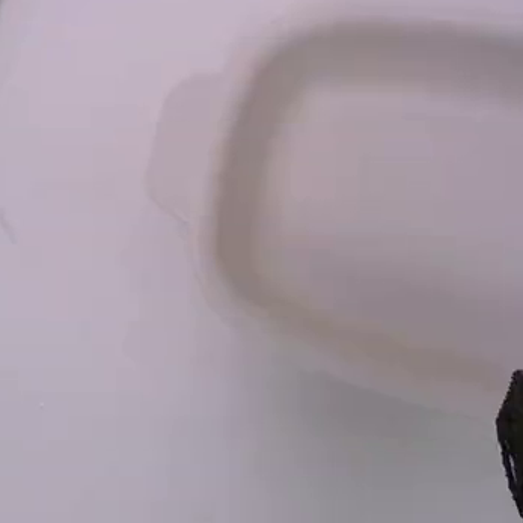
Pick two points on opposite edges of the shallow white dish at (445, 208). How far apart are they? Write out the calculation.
Actual span ≈ 14.7 cm
Edge pixels: (423, 24), (423, 403)
Span in the image = 403 − 24 = 379 px
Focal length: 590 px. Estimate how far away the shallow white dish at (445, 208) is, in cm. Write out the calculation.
Distance = focal length × actual span ÷ span in the image = 590 × 14.7 ÷ 379 = 22.9 cm
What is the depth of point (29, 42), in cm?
31.2
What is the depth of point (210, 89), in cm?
24.2
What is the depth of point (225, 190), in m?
0.240
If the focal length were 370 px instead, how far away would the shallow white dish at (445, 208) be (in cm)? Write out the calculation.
Distance = focal length × actual span ÷ span in the image = 370 × 14.7 ÷ 379 = 14.4 cm
